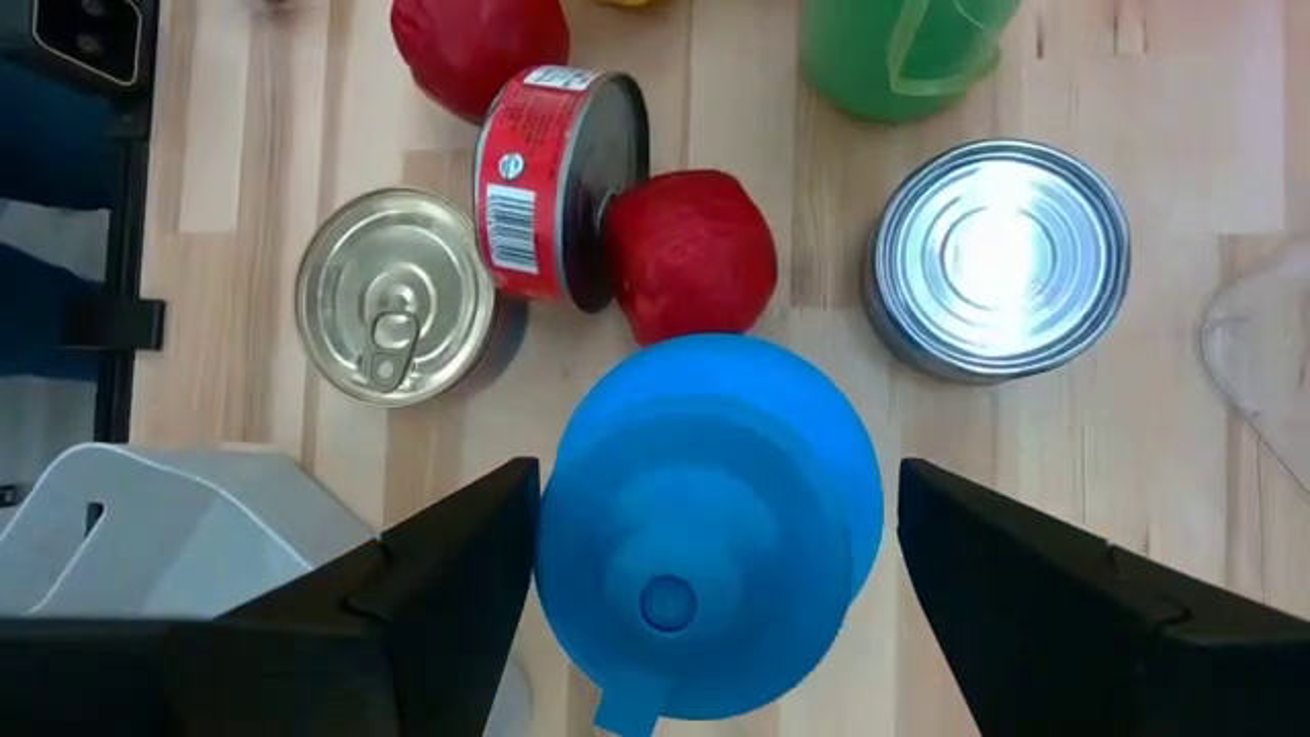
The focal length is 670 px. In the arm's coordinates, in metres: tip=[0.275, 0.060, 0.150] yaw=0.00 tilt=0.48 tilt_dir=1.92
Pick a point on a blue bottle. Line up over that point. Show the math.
Blue bottle: at (705, 521)
Going straight down, the gripper lands at: (719, 482)
Error right in the picture ≈ 0.000 m
Error up in the picture ≈ -0.004 m
Picture right, in the arm's axes = (cos(yaw), sin(yaw)) = (cos(0.00), sin(0.00)) = (1.000, 0.000)
Picture up, in the arm's axes = (-sin(yaw), cos(yaw)) = (0.000, 1.000)
Move = error right × picture right + error up × picture up = 0.000 × (1.000, 0.000) + (-0.004) × (0.000, 1.000) = (0.000, -0.004) m
New position = tip + move = (0.275, 0.060) + (0.000, -0.004) = (0.275, 0.056) m
Distance to move = √(0.000² + (-0.004)²) = 0.004 m
Lined up before moving (within 0.02 m)? 0.004 < 0.02, so yes
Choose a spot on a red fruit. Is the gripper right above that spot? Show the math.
Red fruit: at (692, 250)
Going straight down, the gripper lands at: (719, 482)
Error right in the picture ≈ -0.016 m
Error up in the picture ≈ 0.065 m
Picture right, in the arm's axes = (cos(yaw), sin(yaw)) = (cos(0.00), sin(0.00)) = (1.000, 0.000)
Picture up, in the arm's axes = (-sin(yaw), cos(yaw)) = (0.000, 1.000)
Move = error right × picture right + error up × picture up = -0.016 × (1.000, 0.000) + 0.065 × (0.000, 1.000) = (-0.016, 0.065) m
New position = tip + move = (0.275, 0.060) + (-0.016, 0.065) = (0.259, 0.125) m
Distance to move = √((-0.016)² + 0.065²) = 0.067 m
Lined up (within 0.02 m)? 0.067 ≥ 0.02, so no
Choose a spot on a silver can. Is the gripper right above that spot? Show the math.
Silver can: at (1001, 258)
Going straight down, the gripper lands at: (719, 482)
Error right in the picture ≈ 0.086 m
Error up in the picture ≈ 0.066 m
Picture right, in the arm's axes = (cos(yaw), sin(yaw)) = (cos(0.00), sin(0.00)) = (1.000, 0.000)
Picture up, in the arm's axes = (-sin(yaw), cos(yaw)) = (0.000, 1.000)
Move = error right × picture right + error up × picture up = 0.086 × (1.000, 0.000) + 0.066 × (0.000, 1.000) = (0.086, 0.066) m
New position = tip + move = (0.275, 0.060) + (0.086, 0.066) = (0.361, 0.126) m
Distance to move = √(0.086² + 0.066²) = 0.108 m
Lined up (within 0.02 m)? 0.108 ≥ 0.02, so no
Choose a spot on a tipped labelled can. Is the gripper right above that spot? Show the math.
Tipped labelled can: at (547, 183)
Going straight down, the gripper lands at: (719, 482)
Error right in the picture ≈ -0.059 m
Error up in the picture ≈ 0.084 m
Picture right, in the arm's axes = (cos(yaw), sin(yaw)) = (cos(0.00), sin(0.00)) = (1.000, 0.000)
Picture up, in the arm's axes = (-sin(yaw), cos(yaw)) = (0.000, 1.000)
Move = error right × picture right + error up × picture up = -0.059 × (1.000, 0.000) + 0.084 × (0.000, 1.000) = (-0.059, 0.084) m
New position = tip + move = (0.275, 0.060) + (-0.059, 0.084) = (0.216, 0.144) m
Distance to move = √((-0.059)² + 0.084²) = 0.103 m
Lined up (within 0.02 m)? 0.103 ≥ 0.02, so no
